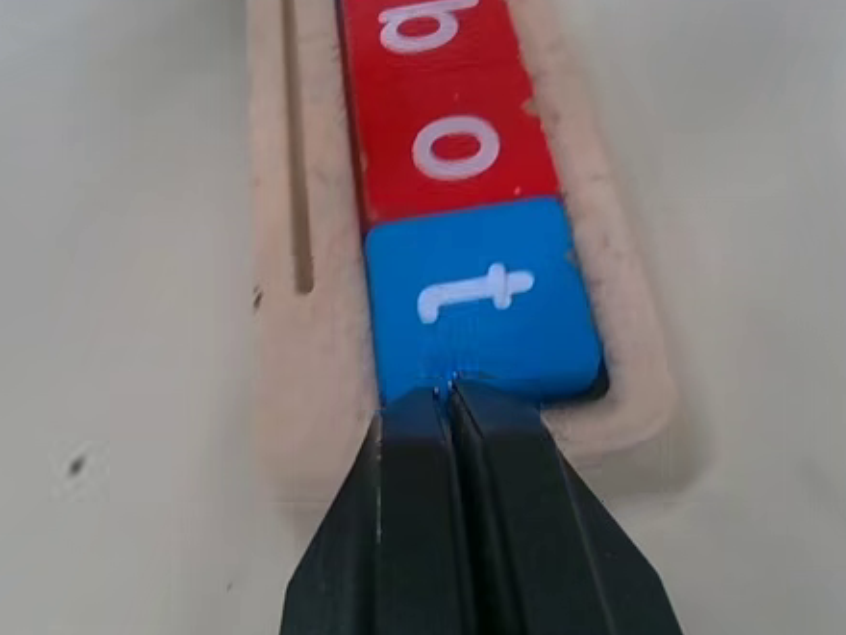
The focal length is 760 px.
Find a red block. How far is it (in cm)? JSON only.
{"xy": [431, 20], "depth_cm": 13.5}
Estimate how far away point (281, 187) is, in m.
0.129
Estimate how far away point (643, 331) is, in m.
0.109
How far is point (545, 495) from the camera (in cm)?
6.8
